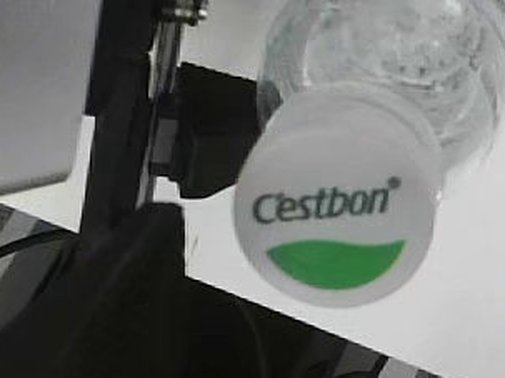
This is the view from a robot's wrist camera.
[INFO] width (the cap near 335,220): 2.9 centimeters
